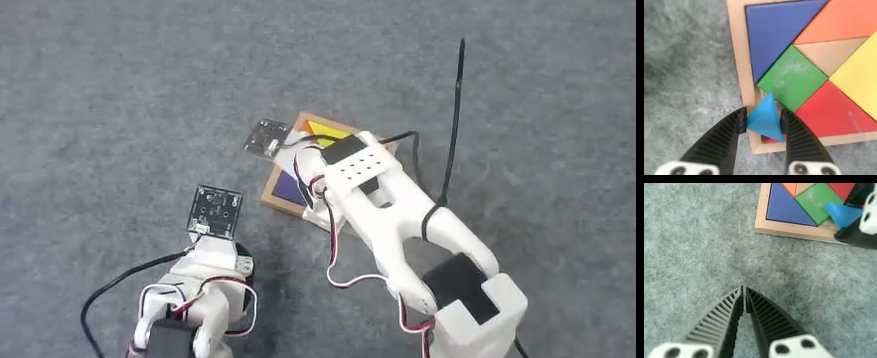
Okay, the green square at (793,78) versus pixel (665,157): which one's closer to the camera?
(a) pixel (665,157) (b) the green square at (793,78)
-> (b) the green square at (793,78)
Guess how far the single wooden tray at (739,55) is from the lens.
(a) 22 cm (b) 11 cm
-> (b) 11 cm
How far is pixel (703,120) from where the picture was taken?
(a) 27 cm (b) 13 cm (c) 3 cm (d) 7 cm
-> (b) 13 cm
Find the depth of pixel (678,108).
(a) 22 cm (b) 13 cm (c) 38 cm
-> (b) 13 cm
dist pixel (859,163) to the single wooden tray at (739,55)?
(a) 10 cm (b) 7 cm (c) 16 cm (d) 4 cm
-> (c) 16 cm
